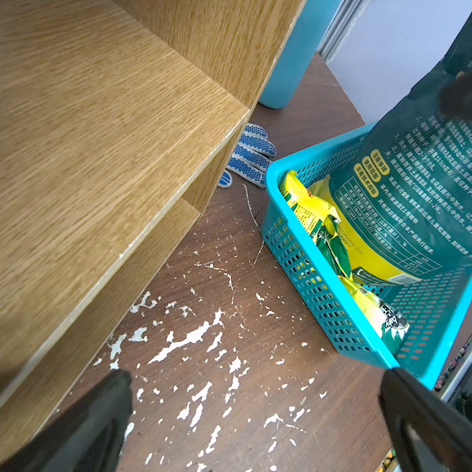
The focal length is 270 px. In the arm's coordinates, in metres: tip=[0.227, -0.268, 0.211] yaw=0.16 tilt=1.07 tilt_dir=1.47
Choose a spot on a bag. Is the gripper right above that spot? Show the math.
Bag: at (449, 194)
Where the gripper would land: (162, 395)
Gap right in the picture ≈ 0.217 m
Gap up in the picture ≈ 0.158 m
Picture right, in the arm's axes = (cos(yaw), sin(yaw)) = (cos(0.16), sin(0.16)) = (0.987, 0.159)
Picture up, in the arm's axes = (-sin(yaw), cos(yaw)) = (-0.159, 0.987)
Move = gap right × picture right + gap up × picture up = 0.217 × (0.987, 0.159) + 0.158 × (-0.159, 0.987) = (0.189, 0.190) m
Goal = tip + move = (0.227, -0.268) + (0.189, 0.190) = (0.416, -0.078) m
Distance to move = √(0.189² + 0.190²) = 0.268 m
Lined up (within 0.02 m)? 0.268 ≥ 0.02, so no
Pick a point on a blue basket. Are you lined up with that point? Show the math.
Blue basket: at (434, 302)
Where the gripper would land: (162, 395)
Gap right in the picture ≈ 0.323 m
Gap up in the picture ≈ 0.103 m
Picture right, in the arm's axes = (cos(yaw), sin(yaw)) = (cos(0.16), sin(0.16)) = (0.987, 0.159)
Picture up, in the arm's axes = (-sin(yaw), cos(yaw)) = (-0.159, 0.987)
Move = gap right × picture right + gap up × picture up = 0.323 × (0.987, 0.159) + 0.103 × (-0.159, 0.987) = (0.302, 0.153) m
Goal = tip + move = (0.227, -0.268) + (0.302, 0.153) = (0.529, -0.115) m
Distance to move = √(0.302² + 0.153²) = 0.339 m
Lined up (within 0.02 m)? 0.339 ≥ 0.02, so no
